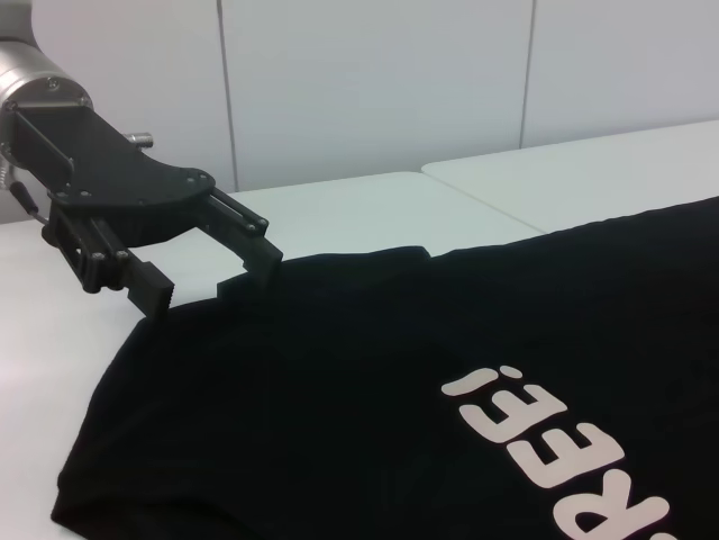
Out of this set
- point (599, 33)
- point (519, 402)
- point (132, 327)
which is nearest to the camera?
point (519, 402)

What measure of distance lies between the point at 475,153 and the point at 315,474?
2.056ft

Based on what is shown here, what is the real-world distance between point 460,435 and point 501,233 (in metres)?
0.30

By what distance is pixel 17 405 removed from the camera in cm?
39.2

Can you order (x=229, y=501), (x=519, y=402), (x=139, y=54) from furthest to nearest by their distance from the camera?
(x=139, y=54) → (x=519, y=402) → (x=229, y=501)

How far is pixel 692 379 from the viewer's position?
1.331 feet

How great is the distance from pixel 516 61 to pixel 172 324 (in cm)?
58.0

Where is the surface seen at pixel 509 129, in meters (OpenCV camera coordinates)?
(0.186, -0.184, 0.888)

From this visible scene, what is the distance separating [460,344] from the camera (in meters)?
0.44

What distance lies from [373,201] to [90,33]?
1.054ft

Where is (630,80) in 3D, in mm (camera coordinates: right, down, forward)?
(357, -258, 929)

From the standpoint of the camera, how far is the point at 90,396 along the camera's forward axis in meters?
0.40

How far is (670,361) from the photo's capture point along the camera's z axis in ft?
1.39

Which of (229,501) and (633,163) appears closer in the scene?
(229,501)

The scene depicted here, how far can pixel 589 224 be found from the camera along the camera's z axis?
2.079 feet

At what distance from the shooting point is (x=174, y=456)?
34.4cm

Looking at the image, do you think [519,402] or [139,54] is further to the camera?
[139,54]

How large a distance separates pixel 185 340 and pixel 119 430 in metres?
0.09

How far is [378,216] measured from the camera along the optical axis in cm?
66.7

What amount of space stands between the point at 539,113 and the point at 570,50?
0.275ft

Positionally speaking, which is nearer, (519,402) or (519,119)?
(519,402)

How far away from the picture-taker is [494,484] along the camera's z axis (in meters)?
0.33

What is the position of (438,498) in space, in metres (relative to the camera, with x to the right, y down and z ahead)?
(0.034, 0.106, 0.319)
